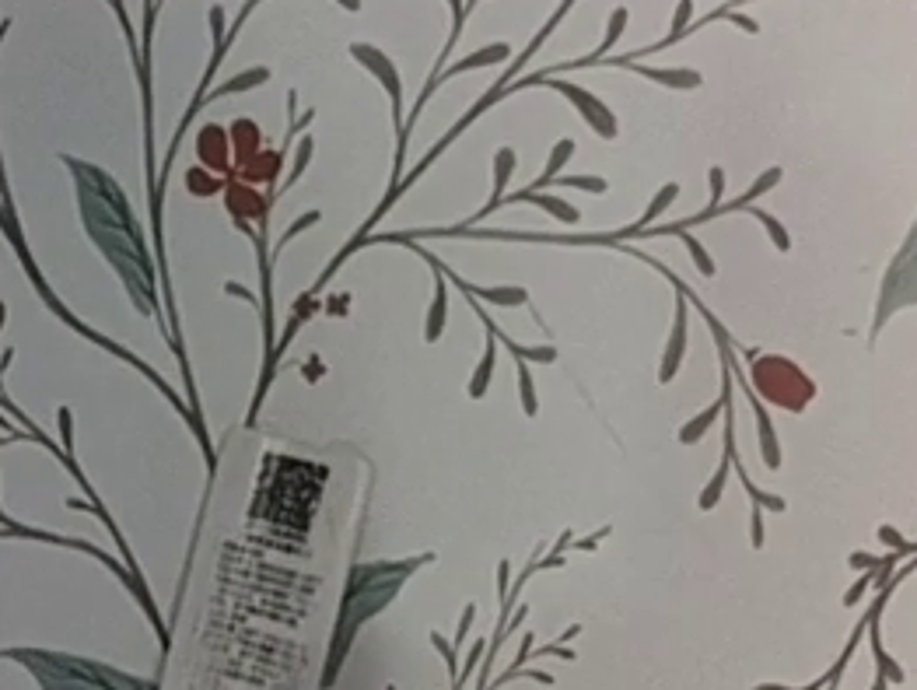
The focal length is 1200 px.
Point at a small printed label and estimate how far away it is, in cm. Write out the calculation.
Pixel: (281, 523)
Edges: (184, 596), (330, 632)
Size in pixels = √((330 - 184)² + (632 - 596)²) = 150 px
True size ≈ 2.3 cm
Depth = focal length × true size / size in pixels = 1200 × 2.3 / 150 = 18.4 cm
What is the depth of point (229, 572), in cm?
18.0
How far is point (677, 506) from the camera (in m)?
0.176
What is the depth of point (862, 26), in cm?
17.4
